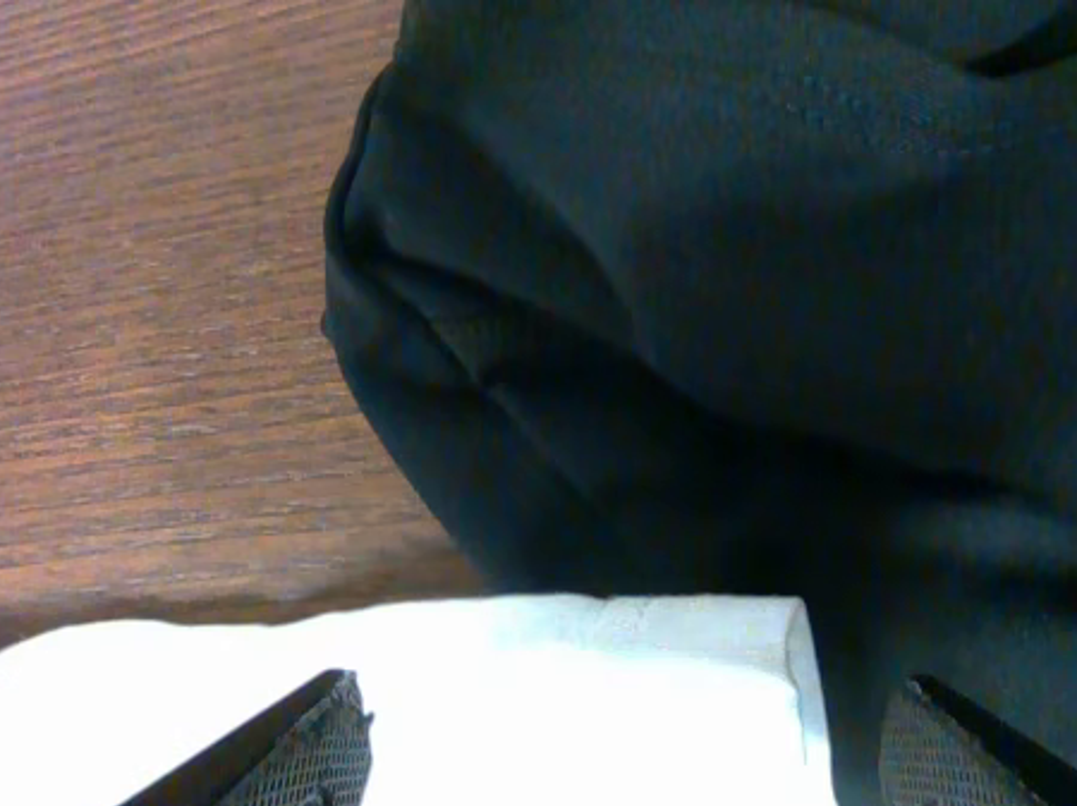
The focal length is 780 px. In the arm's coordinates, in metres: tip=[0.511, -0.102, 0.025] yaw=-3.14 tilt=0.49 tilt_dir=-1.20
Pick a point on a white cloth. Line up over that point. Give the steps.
White cloth: pixel (597, 728)
Where the gripper would land: (645, 675)
Error right in the picture ≈ -0.008 m
Error up in the picture ≈ -0.010 m
Picture right, in the arm's axes = (cos(yaw), sin(yaw)) = (cos(-3.14), sin(-3.14)) = (-1.000, -0.002)
Picture up, in the arm's axes = (-sin(yaw), cos(yaw)) = (0.002, -1.000)
Move = error right · picture right + error up · picture up = -0.008 · (-1.000, -0.002) + (-0.010) · (0.002, -1.000) = (0.008, 0.010) m
New position = tip + move = (0.511, -0.102) + (0.008, 0.010) = (0.519, -0.092) m
Distance to move = √(0.008² + 0.010²) = 0.013 m
Lined up before the move (within 0.02 m)? 0.013 < 0.02, so yes
